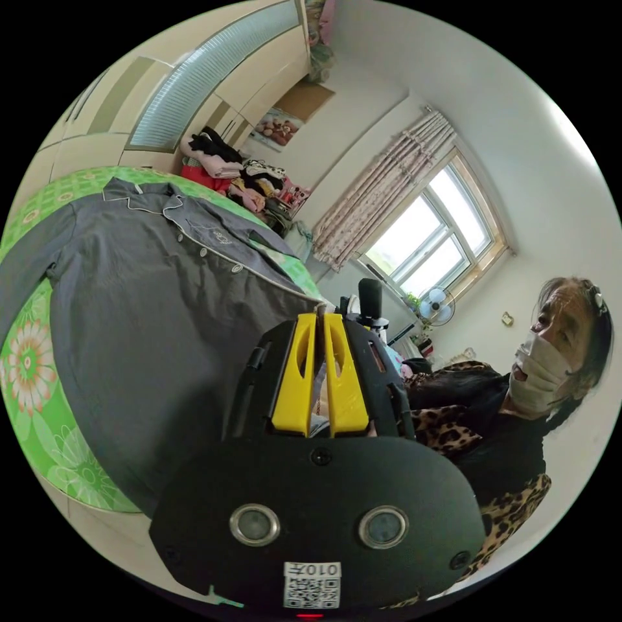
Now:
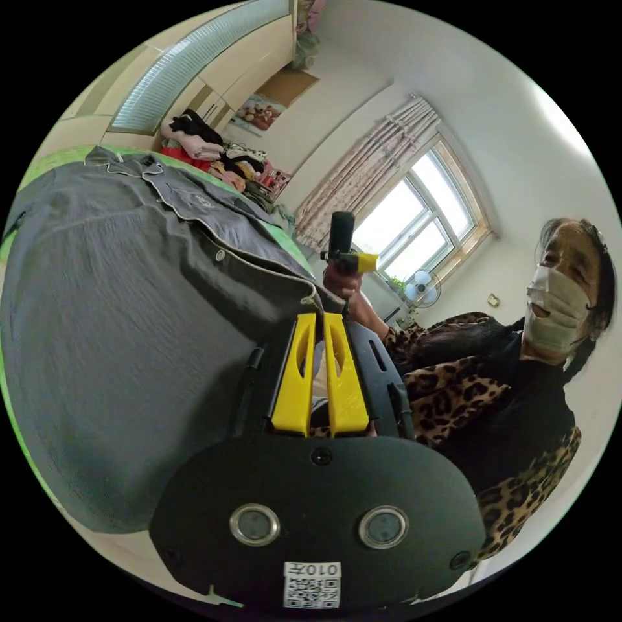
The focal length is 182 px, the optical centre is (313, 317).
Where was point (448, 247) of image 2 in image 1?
[464, 263]
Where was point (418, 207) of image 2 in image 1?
[434, 222]
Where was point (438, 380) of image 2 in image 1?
[420, 423]
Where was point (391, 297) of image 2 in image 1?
[405, 313]
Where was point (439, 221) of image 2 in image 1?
[456, 237]
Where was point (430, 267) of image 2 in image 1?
[445, 284]
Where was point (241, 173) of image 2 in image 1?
[261, 191]
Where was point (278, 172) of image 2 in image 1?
[297, 188]
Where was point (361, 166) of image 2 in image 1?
[378, 184]
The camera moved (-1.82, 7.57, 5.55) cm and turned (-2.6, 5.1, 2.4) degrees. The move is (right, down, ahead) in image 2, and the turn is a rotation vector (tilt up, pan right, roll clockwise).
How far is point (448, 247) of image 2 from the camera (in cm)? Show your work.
In image 1: (464, 263)
Lens distortion: too large to triangulate
Depth ≈ 229.2 cm
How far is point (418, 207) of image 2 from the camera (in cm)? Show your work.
In image 1: (434, 222)
Lens distortion: too large to triangulate
Depth ≈ 205.4 cm
